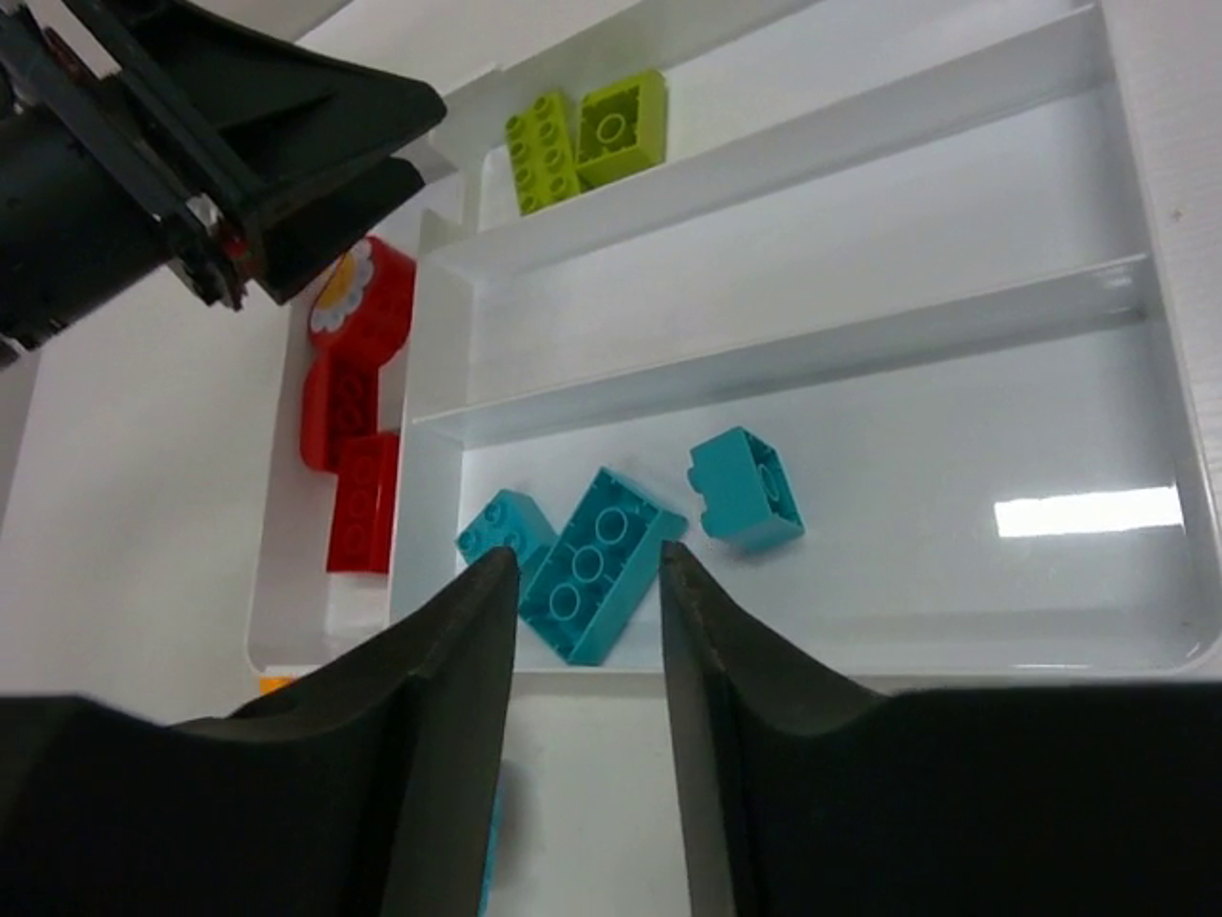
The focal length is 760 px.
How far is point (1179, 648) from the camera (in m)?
0.189
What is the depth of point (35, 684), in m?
0.524
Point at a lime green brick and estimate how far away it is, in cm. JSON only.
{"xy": [621, 142], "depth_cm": 30.7}
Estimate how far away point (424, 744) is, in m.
0.074
